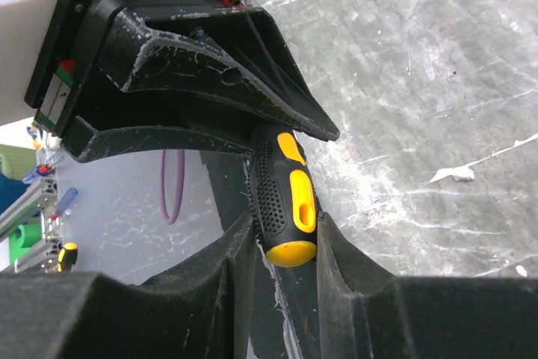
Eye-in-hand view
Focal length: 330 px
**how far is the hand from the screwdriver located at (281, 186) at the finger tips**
about 2.2 cm

